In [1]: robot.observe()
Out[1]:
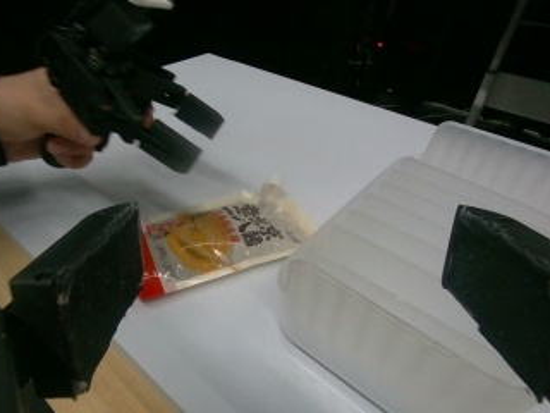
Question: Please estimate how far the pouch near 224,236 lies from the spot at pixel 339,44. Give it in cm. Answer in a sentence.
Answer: They're about 155.5 cm apart.

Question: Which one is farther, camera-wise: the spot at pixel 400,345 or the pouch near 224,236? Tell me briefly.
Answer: The pouch near 224,236.

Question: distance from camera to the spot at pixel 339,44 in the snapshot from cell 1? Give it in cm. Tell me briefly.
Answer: Depth: 164.2 cm.

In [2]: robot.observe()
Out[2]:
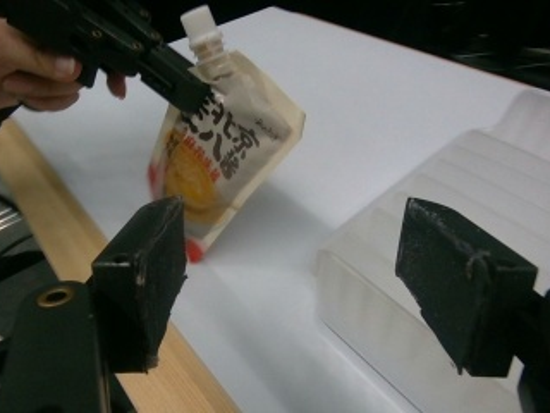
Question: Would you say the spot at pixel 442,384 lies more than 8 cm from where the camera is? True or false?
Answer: true

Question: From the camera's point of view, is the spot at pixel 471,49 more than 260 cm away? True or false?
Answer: false

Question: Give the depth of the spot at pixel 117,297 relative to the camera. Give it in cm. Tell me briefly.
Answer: Around 6.7 cm.

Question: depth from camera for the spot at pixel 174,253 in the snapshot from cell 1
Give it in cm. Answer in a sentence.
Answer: I'd say 29.2 cm.

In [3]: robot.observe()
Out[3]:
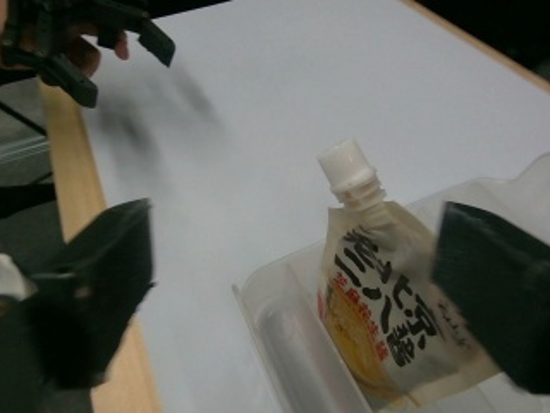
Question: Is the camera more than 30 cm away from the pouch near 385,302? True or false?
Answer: false

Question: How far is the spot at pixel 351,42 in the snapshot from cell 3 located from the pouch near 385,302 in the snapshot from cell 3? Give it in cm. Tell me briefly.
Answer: Approximately 44.6 cm.

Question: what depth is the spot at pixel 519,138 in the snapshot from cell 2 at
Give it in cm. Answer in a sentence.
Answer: The depth is 31.3 cm.

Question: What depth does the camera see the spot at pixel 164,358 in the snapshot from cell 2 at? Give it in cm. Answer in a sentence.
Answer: It's about 26.3 cm away.

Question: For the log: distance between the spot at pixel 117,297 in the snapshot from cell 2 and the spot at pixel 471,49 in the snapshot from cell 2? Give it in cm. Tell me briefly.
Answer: About 190.2 cm apart.

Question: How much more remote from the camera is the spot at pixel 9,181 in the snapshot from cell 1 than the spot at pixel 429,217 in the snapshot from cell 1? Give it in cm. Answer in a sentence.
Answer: It's 9.8 cm farther away.

